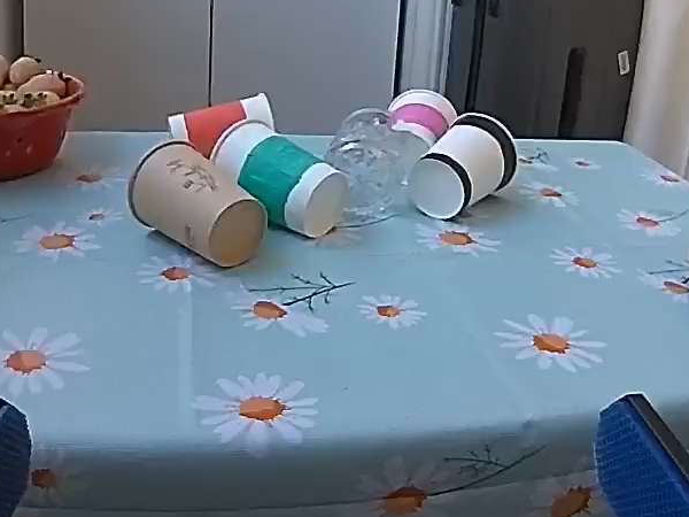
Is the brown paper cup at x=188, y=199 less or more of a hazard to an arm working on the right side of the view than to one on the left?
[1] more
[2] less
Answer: [2] less
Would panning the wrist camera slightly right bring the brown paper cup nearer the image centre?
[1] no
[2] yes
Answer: [1] no
